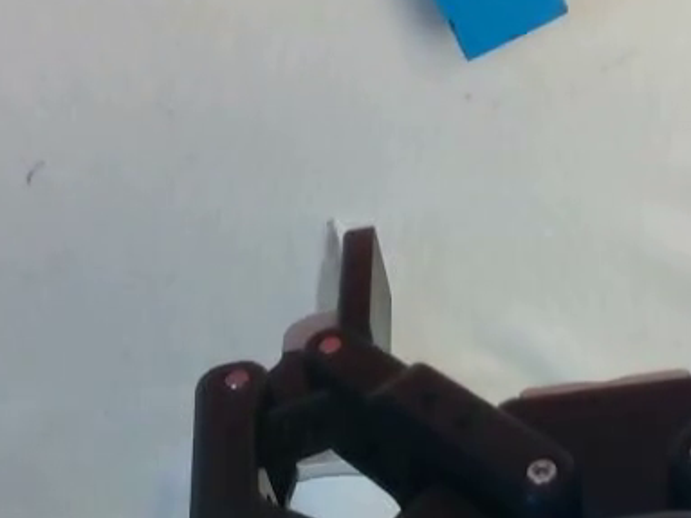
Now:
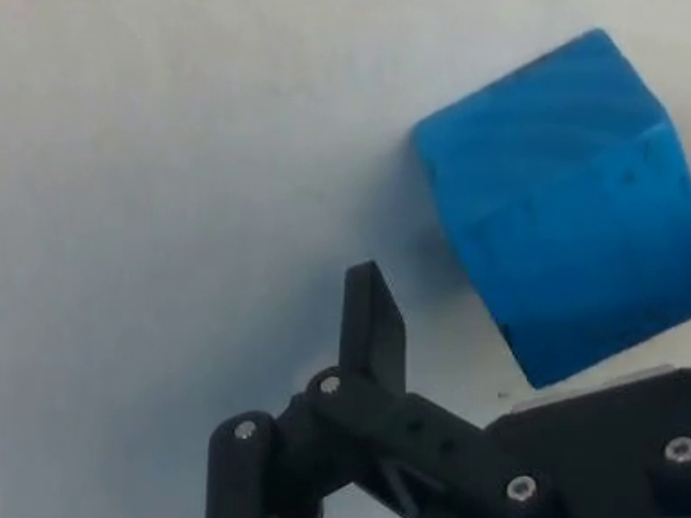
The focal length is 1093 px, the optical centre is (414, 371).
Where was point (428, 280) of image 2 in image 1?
[412, 8]
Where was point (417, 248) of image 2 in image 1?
out of view
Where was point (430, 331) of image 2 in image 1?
[413, 41]
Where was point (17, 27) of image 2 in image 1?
out of view
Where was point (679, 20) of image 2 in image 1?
out of view
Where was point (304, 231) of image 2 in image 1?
out of view
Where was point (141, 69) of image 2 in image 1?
out of view
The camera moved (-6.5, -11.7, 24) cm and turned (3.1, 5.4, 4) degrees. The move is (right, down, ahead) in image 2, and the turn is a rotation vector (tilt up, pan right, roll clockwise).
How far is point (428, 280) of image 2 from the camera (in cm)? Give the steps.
In image 1: (412, 8)
Lens distortion: small
Corrected for the turn = (412, 8) rotated by (-3.1, -5.4, -4) degrees = (287, 75)
Disparity in y = 75 - 280 = -205 px
Pixels from centre = 75 - 371 = -296 px
Depth = (focal length * move down - pixels from centre * move ahead) / disparity = (1093 * (-11.7) - (-296) * 24) / (-205) = (-12788.1 - (-7104)) / (-205) = -5684.1 / (-205) = 27.7 cm
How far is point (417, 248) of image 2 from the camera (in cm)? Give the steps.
In image 1: out of view, so can't triangulate
Estimated depth ≈ 27.7 cm
